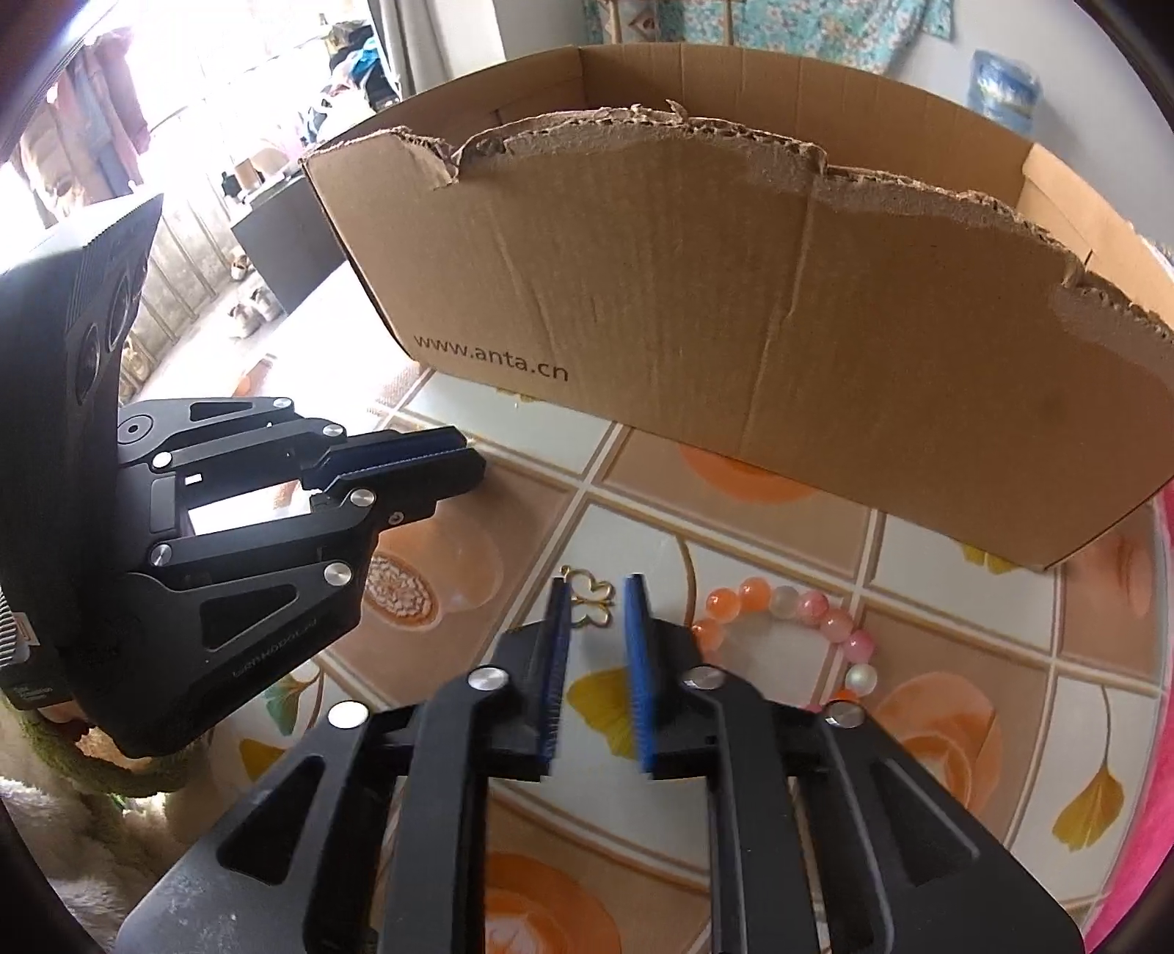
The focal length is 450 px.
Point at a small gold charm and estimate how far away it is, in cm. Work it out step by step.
Pixel: (596, 604)
Edge pixels: (587, 570), (588, 624)
Span in pixels = √((588 - 587)² + (624 - 570)²) = 54 px
Actual span ≈ 1.7 cm
Depth = focal length · actual span / span in pixels = 450 · 1.7 / 54 = 14.2 cm
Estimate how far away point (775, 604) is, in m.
0.123
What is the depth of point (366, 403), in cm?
19.1
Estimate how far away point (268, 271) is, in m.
0.948
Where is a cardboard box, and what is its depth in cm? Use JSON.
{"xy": [862, 316], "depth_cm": 8.4}
